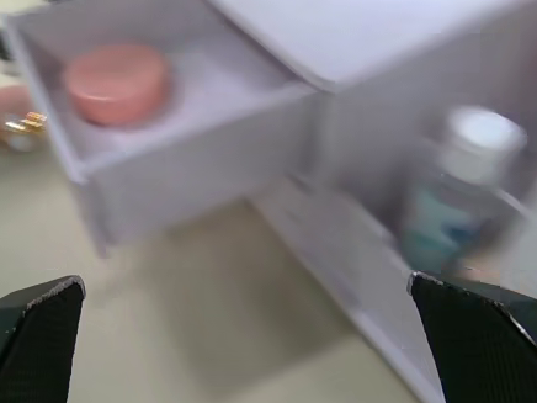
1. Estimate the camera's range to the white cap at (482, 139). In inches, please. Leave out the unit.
6.9
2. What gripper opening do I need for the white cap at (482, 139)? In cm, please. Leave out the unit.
2.5
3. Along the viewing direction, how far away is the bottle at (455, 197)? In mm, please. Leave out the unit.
193
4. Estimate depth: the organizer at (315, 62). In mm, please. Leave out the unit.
189
